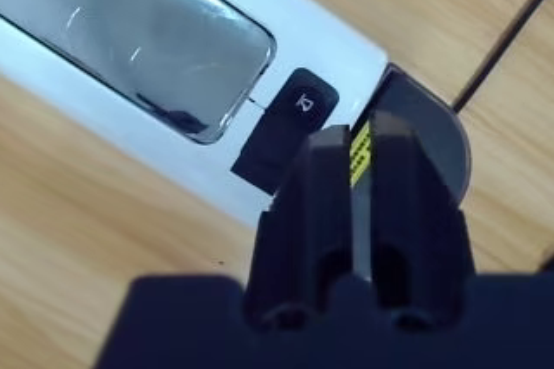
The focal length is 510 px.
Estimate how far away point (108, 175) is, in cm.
40.1
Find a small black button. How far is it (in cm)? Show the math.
Location: (303, 104)
Endpoints: (251, 182), (319, 80)
Apparent size = sqrt((319 - 251)**2 + (182 - 80)**2) = 123 px
Actual size ~ 4.7 cm
Distance from the camera = focal length * actual size / apparent size = 510 * 4.7 / 123 = 19.5 cm
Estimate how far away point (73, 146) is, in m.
0.396
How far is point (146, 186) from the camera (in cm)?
40.4
